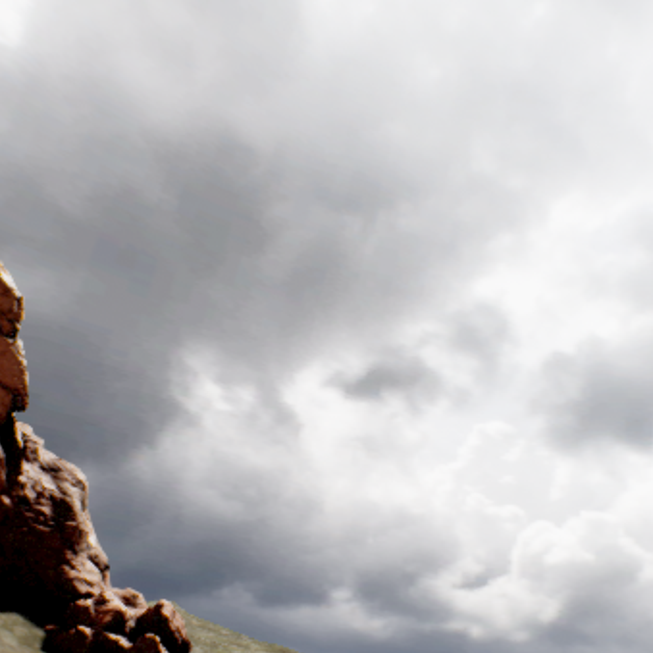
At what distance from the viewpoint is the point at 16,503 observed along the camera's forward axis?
16115mm

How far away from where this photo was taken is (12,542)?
15.5m

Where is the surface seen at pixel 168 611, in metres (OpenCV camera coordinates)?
(-3.82, 7.07, 14.36)

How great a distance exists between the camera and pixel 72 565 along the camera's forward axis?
51.2 feet

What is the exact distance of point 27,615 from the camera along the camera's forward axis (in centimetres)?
1391

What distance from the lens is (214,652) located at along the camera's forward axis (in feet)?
126

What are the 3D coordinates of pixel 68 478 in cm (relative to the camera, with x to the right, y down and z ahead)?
(-776, 482, 1860)

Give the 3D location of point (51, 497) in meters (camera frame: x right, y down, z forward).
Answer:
(-7.74, 5.04, 17.33)

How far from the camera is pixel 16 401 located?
16.3 meters

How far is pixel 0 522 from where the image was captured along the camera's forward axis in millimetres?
15559

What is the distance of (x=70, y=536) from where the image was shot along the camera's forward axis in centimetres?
1631

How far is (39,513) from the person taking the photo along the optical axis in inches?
654
